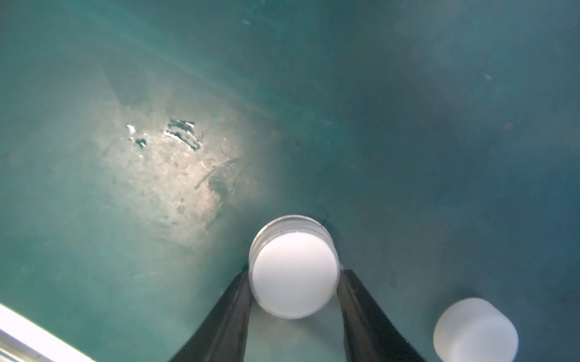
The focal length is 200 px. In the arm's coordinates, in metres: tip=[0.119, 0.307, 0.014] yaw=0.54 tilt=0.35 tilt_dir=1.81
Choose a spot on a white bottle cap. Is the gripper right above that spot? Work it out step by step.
White bottle cap: pixel (295, 272)
Spot straight below the gripper: (291, 285)
Offset right in the image ~ 0.000 m
Offset up in the image ~ 0.012 m
Image right, in the arm's axes = (cos(yaw), sin(yaw)) = (cos(0.54), sin(0.54)) = (0.858, 0.514)
Image up, in the arm's axes = (-sin(yaw), cos(yaw)) = (-0.514, 0.858)
Move = offset right * image right + offset up * image up = 0.000 * (0.858, 0.514) + 0.012 * (-0.514, 0.858) = (-0.006, 0.010) m
New position = tip + move = (0.119, 0.307) + (-0.006, 0.010) = (0.113, 0.317) m
Distance to move = sqrt((-0.006)**2 + 0.010**2) = 0.012 m
Lined up (within 0.02 m)? 0.012 < 0.02, so yes
